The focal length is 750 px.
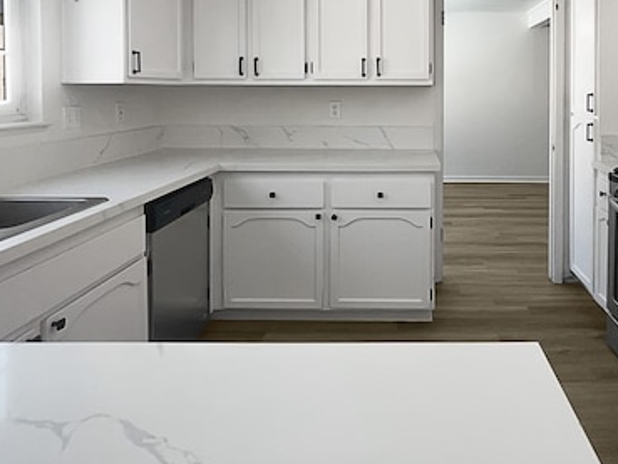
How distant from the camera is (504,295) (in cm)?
458

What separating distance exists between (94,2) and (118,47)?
0.23 m

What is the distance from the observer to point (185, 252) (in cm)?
349

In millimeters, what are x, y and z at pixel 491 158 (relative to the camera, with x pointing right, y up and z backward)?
(2454, 988, -9860)

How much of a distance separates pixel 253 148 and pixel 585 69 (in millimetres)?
2058

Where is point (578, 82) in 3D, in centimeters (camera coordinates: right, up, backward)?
(164, 91, -439)

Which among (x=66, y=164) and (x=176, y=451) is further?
(x=66, y=164)

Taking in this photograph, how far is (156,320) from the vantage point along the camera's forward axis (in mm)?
3094

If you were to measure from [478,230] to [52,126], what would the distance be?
4.27 metres

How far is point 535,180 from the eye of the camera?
979cm

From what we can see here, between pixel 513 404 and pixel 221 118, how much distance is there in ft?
13.2

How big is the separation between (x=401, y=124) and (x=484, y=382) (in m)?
3.78

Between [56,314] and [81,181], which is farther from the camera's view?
[81,181]

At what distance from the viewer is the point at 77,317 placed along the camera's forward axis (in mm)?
2286

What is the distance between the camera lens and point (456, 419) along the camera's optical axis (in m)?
0.82

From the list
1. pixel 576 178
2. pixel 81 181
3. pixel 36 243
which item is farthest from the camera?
pixel 576 178

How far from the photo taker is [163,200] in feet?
10.2

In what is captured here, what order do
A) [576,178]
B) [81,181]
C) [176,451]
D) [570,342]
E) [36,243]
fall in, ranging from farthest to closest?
[576,178] → [570,342] → [81,181] → [36,243] → [176,451]

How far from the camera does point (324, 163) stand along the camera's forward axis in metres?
3.91

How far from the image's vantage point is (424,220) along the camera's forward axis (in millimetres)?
3901

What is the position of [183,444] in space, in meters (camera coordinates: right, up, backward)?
(-0.12, -0.21, -0.78)

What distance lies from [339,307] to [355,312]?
4.2 inches

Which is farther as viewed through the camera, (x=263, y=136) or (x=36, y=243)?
(x=263, y=136)
